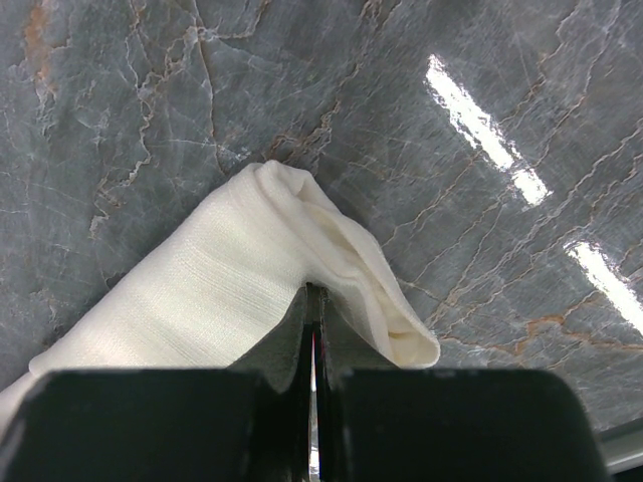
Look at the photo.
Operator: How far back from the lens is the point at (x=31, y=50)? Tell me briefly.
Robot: About 127 mm from the camera.
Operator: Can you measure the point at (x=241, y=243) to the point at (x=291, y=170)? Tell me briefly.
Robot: About 30 mm, straight-line.
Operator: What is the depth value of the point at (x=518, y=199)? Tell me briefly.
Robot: 132 mm from the camera.
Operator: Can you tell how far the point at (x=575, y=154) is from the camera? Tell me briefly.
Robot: Estimated at 123 mm.
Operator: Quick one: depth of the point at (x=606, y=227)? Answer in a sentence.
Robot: Its depth is about 133 mm.
